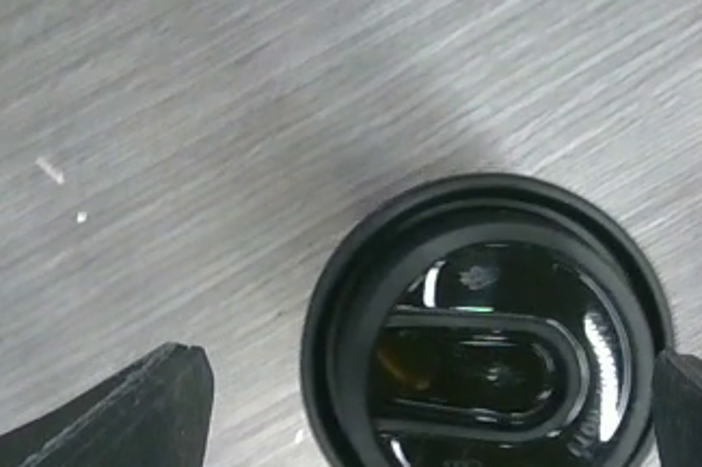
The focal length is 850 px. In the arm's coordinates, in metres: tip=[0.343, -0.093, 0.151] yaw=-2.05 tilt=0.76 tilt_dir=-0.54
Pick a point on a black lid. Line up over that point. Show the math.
Black lid: pixel (487, 329)
Where the gripper would land: (421, 328)
Gap right in the picture: about 0.014 m
Gap up in the picture: about -0.001 m
Picture right, in the arm's axes = (cos(yaw), sin(yaw)) = (cos(-2.05), sin(-2.05)) = (-0.461, -0.887)
Picture up, in the arm's axes = (-sin(yaw), cos(yaw)) = (0.887, -0.461)
Move = gap right * picture right + gap up * picture up = 0.014 * (-0.461, -0.887) + (-0.001) * (0.887, -0.461) = (-0.007, -0.012) m
Target = tip + move = (0.343, -0.093) + (-0.007, -0.012) = (0.336, -0.105) m
Length of the move = sqrt((-0.007)^2 + (-0.012)^2) = 0.014 m
Lined up before moving (within 0.02 m)? 0.014 < 0.02, so yes
